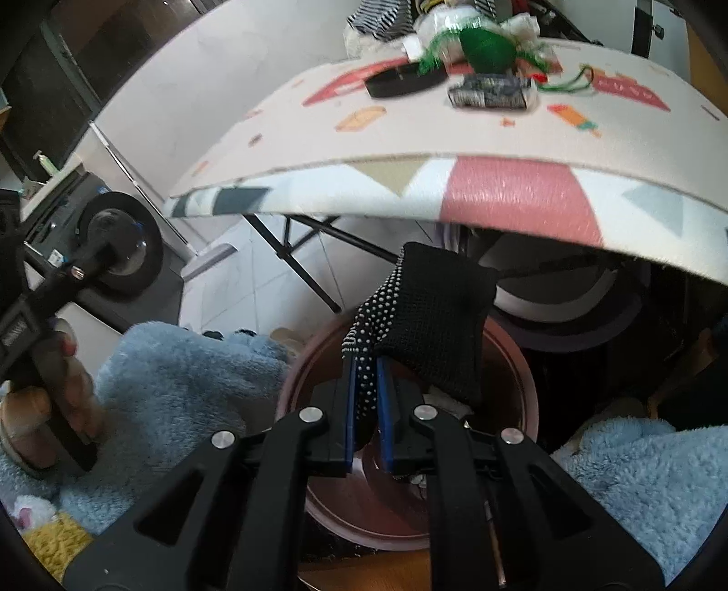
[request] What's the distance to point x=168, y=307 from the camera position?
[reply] Around 1070 mm
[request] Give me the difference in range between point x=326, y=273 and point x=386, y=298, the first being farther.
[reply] Around 728 mm
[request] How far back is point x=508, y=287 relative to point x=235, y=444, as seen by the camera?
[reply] Around 320 mm
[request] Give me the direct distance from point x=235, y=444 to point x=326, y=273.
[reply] Around 802 mm
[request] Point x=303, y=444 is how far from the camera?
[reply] Around 68 mm
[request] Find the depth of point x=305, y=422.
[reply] Around 75 mm
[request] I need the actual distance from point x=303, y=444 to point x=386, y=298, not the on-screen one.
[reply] Around 76 mm
